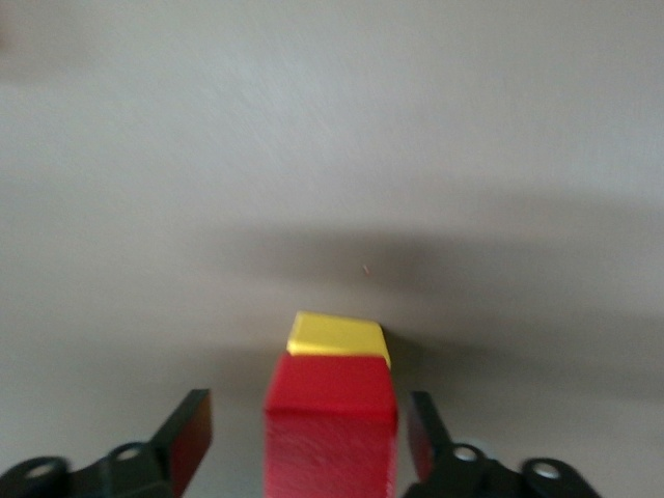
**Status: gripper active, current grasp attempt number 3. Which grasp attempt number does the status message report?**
The status message reports grasp attempt number 3.

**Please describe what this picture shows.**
The picture shows a red block between two black gripper fingers, with a yellow block just beyond it on a plain, pale grey surface.

**I'd like the distance from the camera to the deep red block @ (332, 425).**
Its depth is about 15.7 centimeters.

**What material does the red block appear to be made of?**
It appears to be painted wood.

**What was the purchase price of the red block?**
The price of the red block cannot be determined from the photo.

